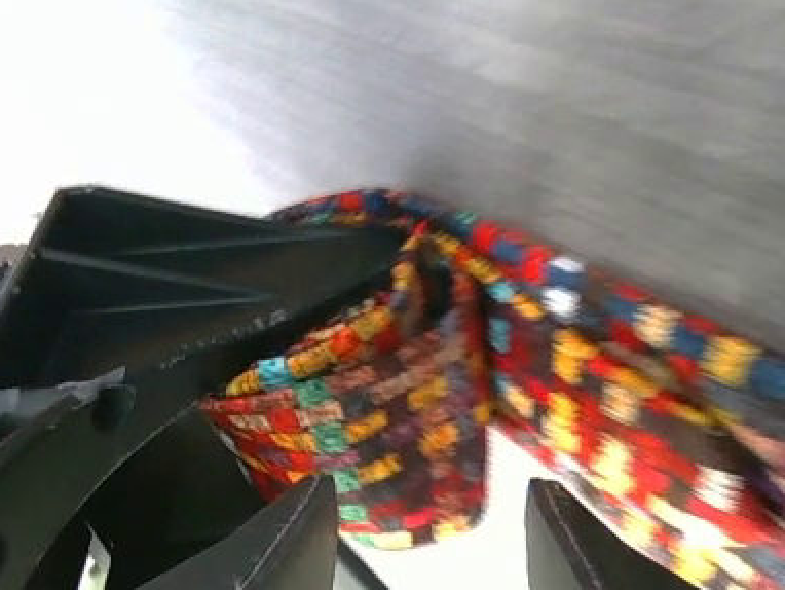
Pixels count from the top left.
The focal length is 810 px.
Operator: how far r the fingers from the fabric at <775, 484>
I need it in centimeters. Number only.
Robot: 6
